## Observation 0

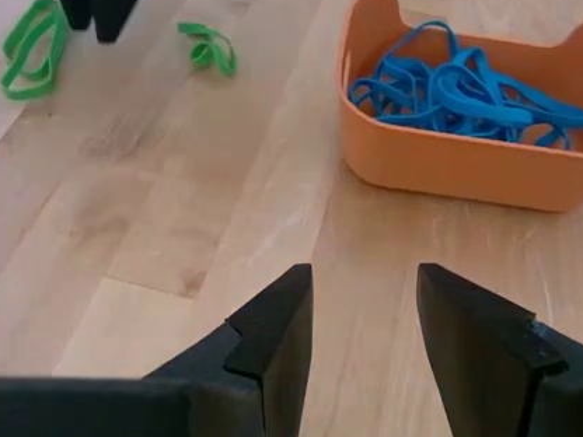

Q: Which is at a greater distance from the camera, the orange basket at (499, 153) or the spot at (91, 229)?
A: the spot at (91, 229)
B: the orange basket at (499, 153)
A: A
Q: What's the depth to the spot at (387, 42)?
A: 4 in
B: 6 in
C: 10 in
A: C
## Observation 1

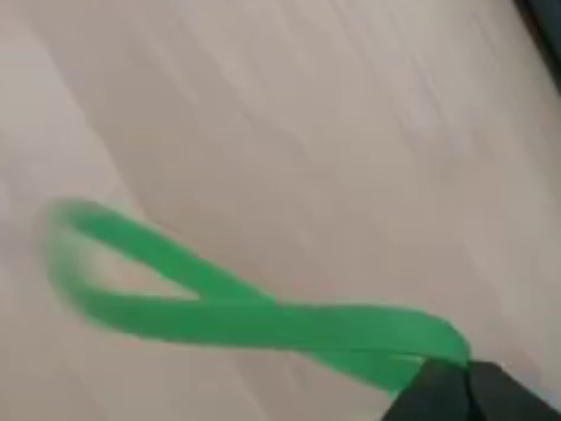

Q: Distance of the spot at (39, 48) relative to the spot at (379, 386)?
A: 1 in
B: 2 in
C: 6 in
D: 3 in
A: C
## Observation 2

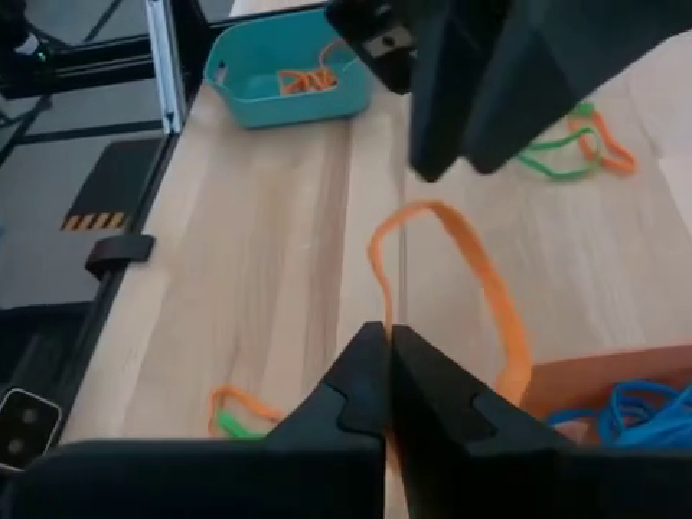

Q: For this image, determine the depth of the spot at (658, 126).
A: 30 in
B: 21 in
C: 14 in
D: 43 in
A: C
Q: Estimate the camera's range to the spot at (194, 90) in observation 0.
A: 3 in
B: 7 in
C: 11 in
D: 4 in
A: C
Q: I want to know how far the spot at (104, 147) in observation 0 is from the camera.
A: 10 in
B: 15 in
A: A
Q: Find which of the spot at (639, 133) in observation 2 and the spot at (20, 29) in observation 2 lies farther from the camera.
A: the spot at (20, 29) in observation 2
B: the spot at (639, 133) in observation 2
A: A
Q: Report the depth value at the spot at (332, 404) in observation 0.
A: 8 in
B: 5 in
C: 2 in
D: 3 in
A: A
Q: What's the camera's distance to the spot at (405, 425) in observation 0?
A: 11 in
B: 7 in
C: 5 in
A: B
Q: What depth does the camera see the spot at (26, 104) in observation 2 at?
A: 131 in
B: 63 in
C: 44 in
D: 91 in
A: D
